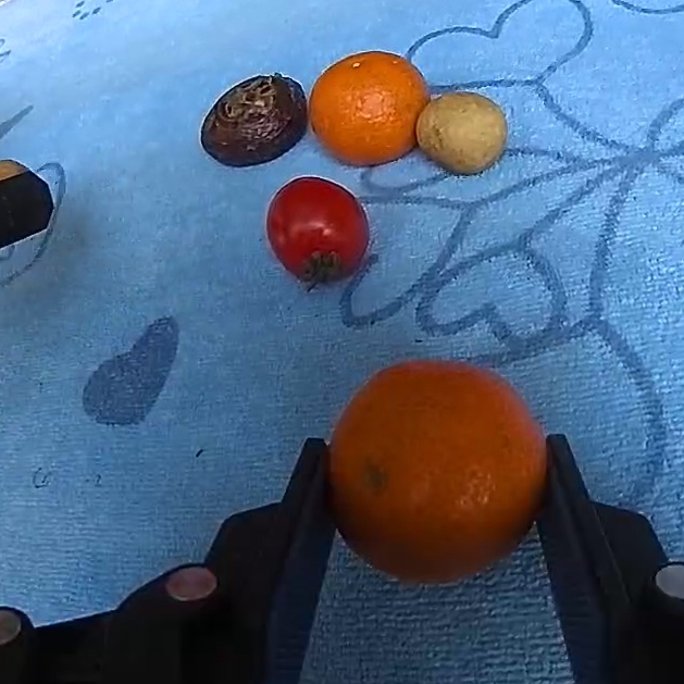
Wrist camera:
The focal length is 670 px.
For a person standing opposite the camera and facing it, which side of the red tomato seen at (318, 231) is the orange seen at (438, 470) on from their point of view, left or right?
left

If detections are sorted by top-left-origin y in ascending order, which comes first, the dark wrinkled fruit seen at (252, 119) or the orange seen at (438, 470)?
the dark wrinkled fruit

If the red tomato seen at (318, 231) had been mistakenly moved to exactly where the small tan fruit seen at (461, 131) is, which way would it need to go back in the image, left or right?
left

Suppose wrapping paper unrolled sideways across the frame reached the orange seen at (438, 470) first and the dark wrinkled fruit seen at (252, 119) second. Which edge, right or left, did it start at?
right

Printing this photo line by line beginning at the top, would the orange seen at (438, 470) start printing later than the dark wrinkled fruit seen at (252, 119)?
yes

